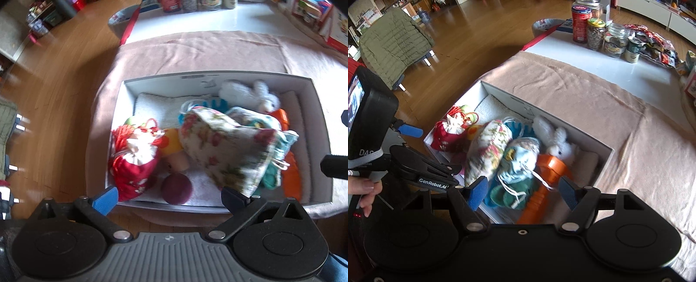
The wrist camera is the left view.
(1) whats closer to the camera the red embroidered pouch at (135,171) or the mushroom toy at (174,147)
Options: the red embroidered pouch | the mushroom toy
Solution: the red embroidered pouch
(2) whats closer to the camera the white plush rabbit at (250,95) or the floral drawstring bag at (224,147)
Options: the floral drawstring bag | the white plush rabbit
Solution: the floral drawstring bag
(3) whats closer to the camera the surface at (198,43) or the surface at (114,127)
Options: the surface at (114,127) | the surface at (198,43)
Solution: the surface at (114,127)
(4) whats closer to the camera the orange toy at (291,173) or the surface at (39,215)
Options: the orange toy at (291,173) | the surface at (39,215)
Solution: the surface at (39,215)
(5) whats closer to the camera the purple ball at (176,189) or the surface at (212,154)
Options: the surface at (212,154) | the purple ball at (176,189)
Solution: the surface at (212,154)
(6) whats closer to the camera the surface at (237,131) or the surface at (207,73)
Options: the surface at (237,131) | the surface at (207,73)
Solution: the surface at (237,131)
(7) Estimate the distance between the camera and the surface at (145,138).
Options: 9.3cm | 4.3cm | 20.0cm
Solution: 20.0cm
